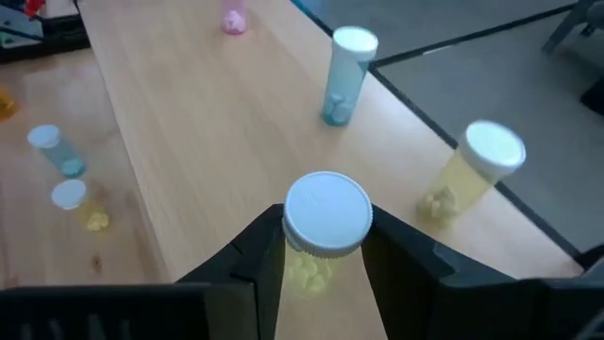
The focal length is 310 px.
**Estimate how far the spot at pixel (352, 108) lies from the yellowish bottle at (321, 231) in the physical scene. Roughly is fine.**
around 142 millimeters

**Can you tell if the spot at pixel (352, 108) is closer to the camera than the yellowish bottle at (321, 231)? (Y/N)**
N

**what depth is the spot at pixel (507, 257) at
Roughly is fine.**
around 168 millimeters

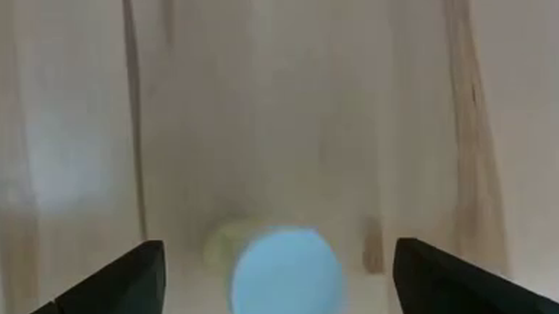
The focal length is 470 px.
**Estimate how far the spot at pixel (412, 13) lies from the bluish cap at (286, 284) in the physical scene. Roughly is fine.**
around 126 millimeters

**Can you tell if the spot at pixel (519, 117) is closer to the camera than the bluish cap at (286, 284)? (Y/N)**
N

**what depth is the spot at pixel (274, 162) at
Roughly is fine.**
around 166 millimeters

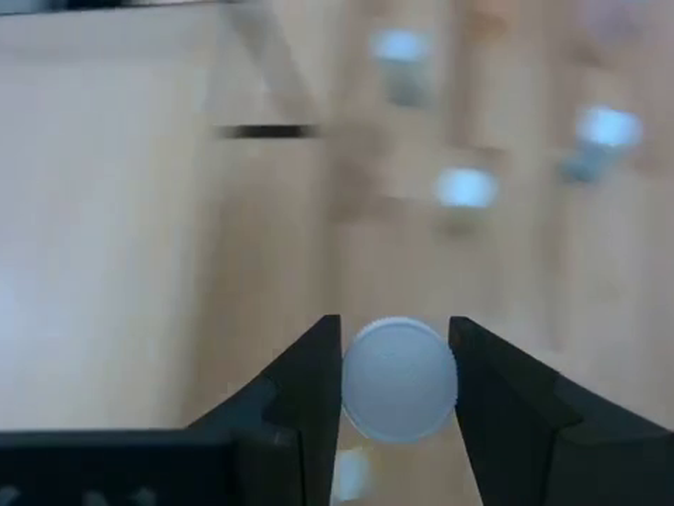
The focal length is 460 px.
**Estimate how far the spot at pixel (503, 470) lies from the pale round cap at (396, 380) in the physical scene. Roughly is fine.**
around 29 millimeters

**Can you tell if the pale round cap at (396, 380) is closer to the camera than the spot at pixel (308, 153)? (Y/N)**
Y

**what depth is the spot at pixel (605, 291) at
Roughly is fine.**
around 312 millimeters

